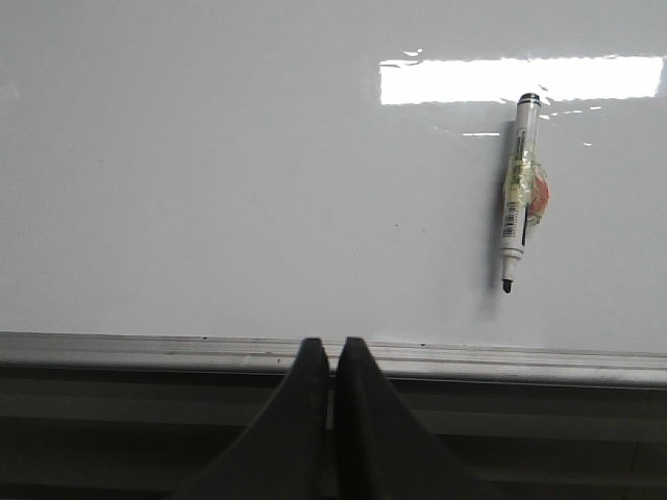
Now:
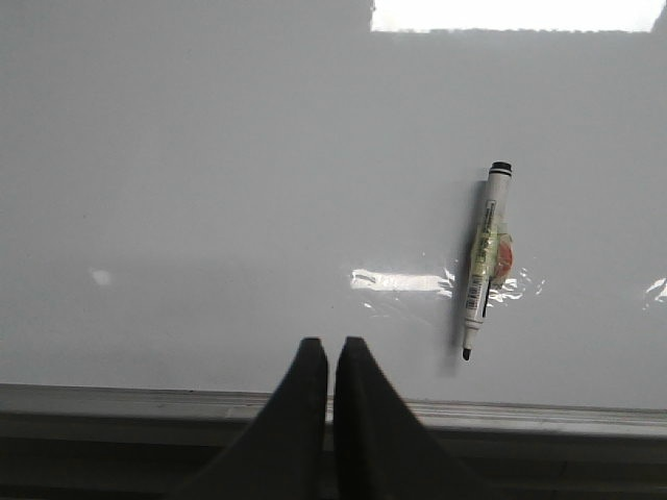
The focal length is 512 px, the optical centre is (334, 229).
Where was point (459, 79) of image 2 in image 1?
[479, 26]
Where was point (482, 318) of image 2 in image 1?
[521, 246]
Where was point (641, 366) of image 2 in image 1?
out of view
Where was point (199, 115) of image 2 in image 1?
[222, 61]
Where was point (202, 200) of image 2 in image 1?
[222, 141]
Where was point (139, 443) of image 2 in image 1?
[143, 407]
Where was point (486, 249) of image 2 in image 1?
[520, 175]
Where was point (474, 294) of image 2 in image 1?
[511, 221]
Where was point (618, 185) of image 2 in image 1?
[651, 122]
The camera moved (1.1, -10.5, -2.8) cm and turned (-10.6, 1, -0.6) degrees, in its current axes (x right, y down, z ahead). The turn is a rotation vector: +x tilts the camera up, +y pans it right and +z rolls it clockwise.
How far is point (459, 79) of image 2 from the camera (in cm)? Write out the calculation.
Same point in image 1: (479, 26)
Lens distortion: small
With the camera's turn undone = (479, 26) rotated by (10.6, -1, 0.6) degrees = (486, -91)
Disparity in y = -91 - 79 = -170 px
Pixels from centre = -91 - 229 = -320 px
Depth = (focal length * move down - pixels from centre * move ahead) / disparity = (512 * (-10.5) - (-320) * (-2.8)) / (-170) = (-5376 - 896) / (-170) = -6272 / (-170) = 36.9 cm
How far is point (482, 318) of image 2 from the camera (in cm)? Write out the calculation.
Same point in image 1: (521, 246)
Lens distortion: small
With the camera's turn undone = (521, 246) rotated by (10.6, -1, 0.6) degrees = (513, 153)
Disparity in y = 153 - 318 = -165 px
Pixels from centre = 153 - 229 = -76 px
Depth = (focal length * move down - pixels from centre * move ahead) / disparity = (512 * (-10.5) - (-76) * (-2.8)) / (-165) = (-5376 - 212.8) / (-165) = -5588.8 / (-165) = 33.9 cm
